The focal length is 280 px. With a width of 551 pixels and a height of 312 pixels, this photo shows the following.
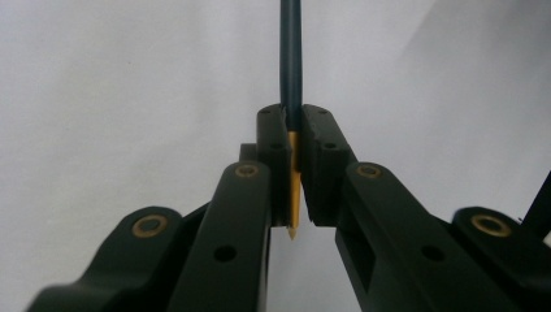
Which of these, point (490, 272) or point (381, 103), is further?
point (381, 103)

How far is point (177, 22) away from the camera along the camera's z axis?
141 mm

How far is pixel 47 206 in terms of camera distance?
0.128 meters

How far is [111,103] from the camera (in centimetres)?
13.5

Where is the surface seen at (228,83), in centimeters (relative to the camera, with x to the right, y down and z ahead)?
(-2.3, -3.6, 14.3)

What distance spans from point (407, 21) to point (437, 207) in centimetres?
10.7

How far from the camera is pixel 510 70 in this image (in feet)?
0.555

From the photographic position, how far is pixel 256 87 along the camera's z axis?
145mm

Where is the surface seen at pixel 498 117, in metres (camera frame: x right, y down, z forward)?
(0.133, -0.022, 0.166)

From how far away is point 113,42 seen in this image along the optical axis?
137 millimetres

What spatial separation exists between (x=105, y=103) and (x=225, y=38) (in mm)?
67

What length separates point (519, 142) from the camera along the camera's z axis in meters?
0.167

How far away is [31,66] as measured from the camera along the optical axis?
0.132 metres

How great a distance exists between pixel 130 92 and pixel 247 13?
7.2 cm

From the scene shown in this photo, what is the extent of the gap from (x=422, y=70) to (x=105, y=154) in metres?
0.173

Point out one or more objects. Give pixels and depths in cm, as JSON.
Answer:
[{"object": "pencil", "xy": [290, 59], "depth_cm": 9.8}]

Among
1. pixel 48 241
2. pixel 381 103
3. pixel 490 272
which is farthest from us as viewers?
pixel 381 103

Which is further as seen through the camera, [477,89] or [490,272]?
[477,89]
